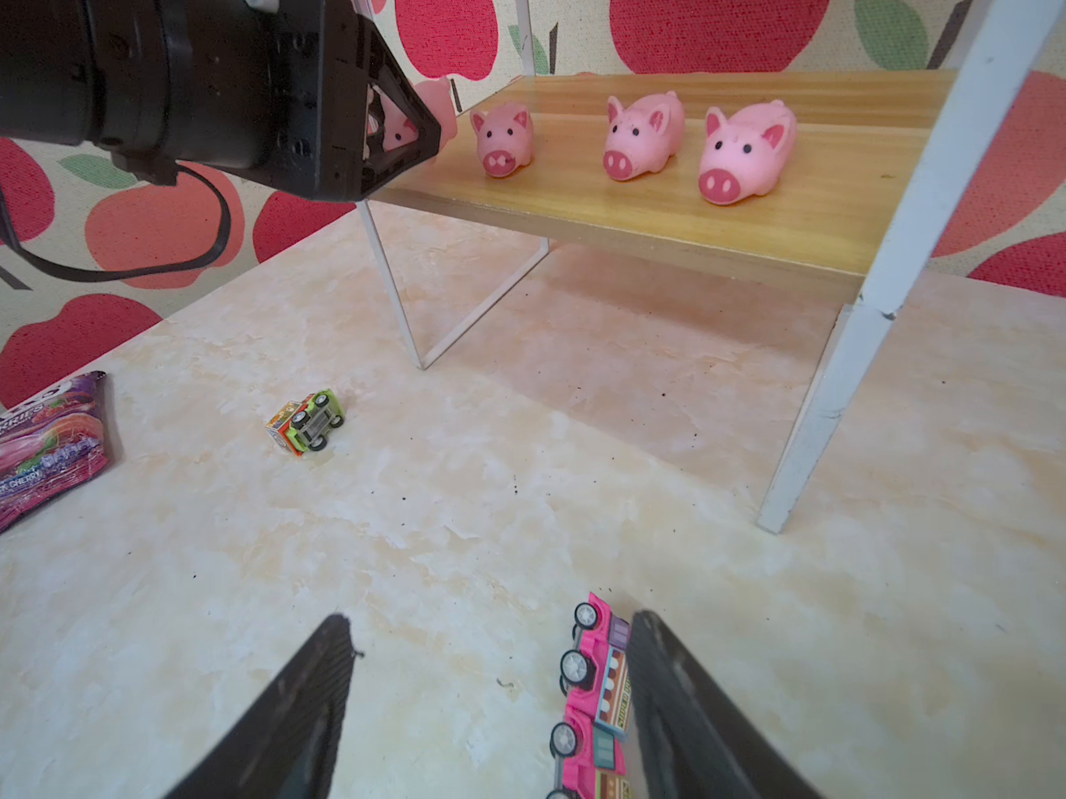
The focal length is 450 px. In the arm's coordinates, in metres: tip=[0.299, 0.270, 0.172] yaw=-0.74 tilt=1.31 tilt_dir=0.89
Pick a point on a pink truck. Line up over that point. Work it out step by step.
Pink truck: at (586, 736)
Where the gripper would land: (550, 786)
Error right in the picture ≈ 0.018 m
Error up in the picture ≈ 0.011 m
Picture right, in the arm's axes = (cos(yaw), sin(yaw)) = (cos(-0.74), sin(-0.74)) = (0.738, -0.674)
Picture up, in the arm's axes = (-sin(yaw), cos(yaw)) = (0.674, 0.738)
Move = error right × picture right + error up × picture up = 0.018 × (0.738, -0.674) + 0.011 × (0.674, 0.738) = (0.021, -0.004) m
New position = tip + move = (0.299, 0.270) + (0.021, -0.004) = (0.320, 0.266) m
Distance to move = √(0.021² + (-0.004)²) = 0.021 m
Already lined up (within 0.02 m)? 0.021 ≥ 0.02, so no
